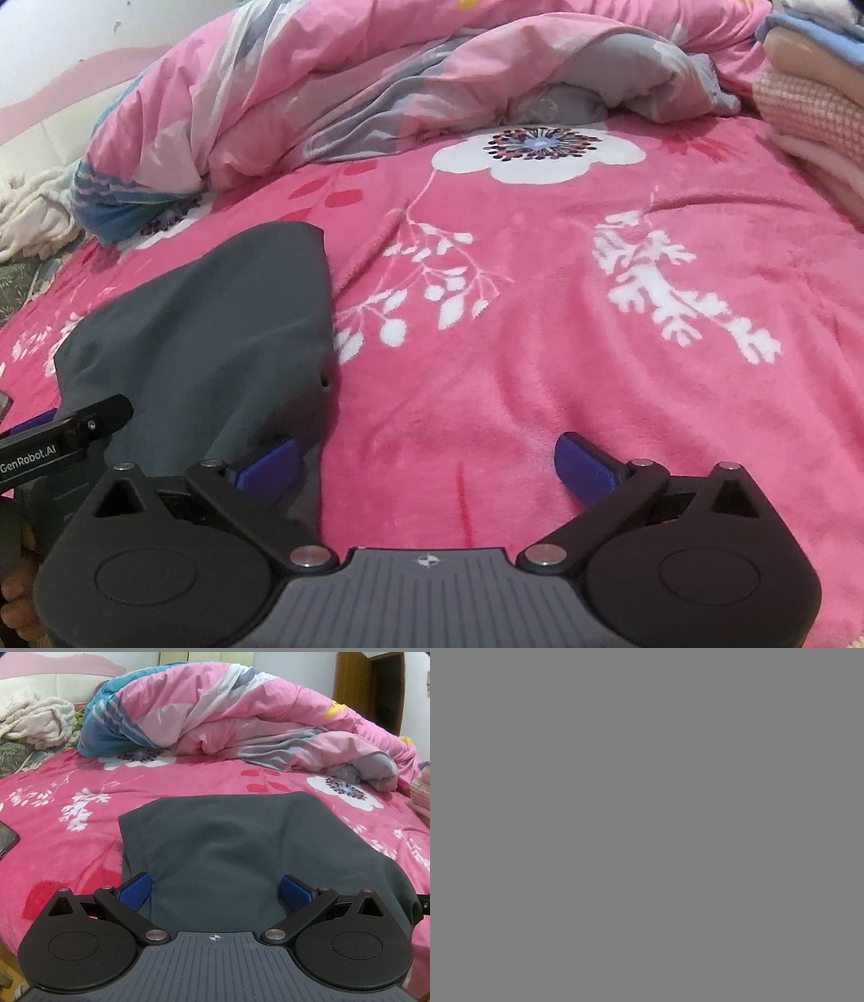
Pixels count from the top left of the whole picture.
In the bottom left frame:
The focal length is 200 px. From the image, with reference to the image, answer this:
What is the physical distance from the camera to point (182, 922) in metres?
0.111

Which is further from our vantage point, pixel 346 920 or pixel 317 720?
pixel 317 720

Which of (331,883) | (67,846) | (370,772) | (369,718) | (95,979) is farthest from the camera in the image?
(369,718)

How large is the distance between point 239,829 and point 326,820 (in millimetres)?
126

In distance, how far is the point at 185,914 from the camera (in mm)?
115

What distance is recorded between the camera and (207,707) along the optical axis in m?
0.400

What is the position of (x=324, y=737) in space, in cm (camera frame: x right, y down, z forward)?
(30.6, -25.6, 46.9)

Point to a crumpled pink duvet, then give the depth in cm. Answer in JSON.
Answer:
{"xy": [228, 711], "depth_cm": 42.0}

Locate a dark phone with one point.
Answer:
[7,840]

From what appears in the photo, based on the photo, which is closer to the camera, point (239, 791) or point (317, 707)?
point (239, 791)

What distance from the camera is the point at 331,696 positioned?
182.2cm

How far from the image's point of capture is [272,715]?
45.4cm

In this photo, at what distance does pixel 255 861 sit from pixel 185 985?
116 mm

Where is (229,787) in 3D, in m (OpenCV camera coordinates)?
(0.024, -0.073, 0.356)

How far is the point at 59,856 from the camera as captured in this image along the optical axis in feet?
0.509

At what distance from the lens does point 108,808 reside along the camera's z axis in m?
0.243

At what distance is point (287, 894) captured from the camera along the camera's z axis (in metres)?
0.118

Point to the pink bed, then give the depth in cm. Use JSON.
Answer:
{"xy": [67, 840], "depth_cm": 17.6}

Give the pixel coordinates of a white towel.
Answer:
[37, 722]

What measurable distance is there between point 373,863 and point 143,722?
0.497 meters

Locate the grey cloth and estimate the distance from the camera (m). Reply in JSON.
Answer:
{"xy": [215, 840], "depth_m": 0.156}

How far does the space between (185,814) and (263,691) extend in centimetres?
42.8
